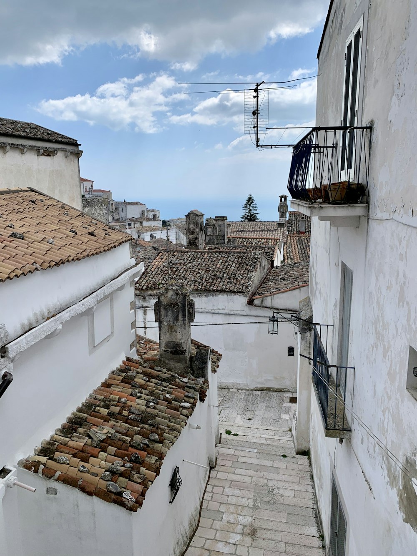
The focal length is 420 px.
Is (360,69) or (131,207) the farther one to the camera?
(131,207)

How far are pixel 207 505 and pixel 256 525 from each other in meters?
1.33

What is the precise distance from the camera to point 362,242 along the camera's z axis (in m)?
5.46

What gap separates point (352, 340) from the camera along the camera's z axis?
6.07 m

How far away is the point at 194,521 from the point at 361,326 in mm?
6492

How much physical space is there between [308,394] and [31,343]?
8875mm

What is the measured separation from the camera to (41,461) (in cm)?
598

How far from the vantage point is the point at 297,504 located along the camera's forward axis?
10.1 meters

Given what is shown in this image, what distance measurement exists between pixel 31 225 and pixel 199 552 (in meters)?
7.34

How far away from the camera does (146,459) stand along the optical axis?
658cm

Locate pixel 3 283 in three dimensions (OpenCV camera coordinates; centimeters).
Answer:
(-259, 7, 526)

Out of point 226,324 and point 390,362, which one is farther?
point 226,324

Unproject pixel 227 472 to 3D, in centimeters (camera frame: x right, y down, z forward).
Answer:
(53, 537, 1148)

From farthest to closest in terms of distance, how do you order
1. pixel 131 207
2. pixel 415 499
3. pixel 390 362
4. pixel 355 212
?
pixel 131 207
pixel 355 212
pixel 390 362
pixel 415 499

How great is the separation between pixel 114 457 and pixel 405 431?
4.41 m

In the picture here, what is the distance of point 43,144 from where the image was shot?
560 inches

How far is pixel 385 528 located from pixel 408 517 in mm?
837

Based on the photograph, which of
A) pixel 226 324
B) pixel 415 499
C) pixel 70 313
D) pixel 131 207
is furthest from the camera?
pixel 131 207

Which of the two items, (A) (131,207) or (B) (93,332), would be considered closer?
(B) (93,332)

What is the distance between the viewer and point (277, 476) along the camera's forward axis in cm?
1116

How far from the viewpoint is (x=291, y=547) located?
867 cm

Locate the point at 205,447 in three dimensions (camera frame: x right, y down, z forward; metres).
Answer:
(-0.08, 4.35, 10.70)

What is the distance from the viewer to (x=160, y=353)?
32.7ft
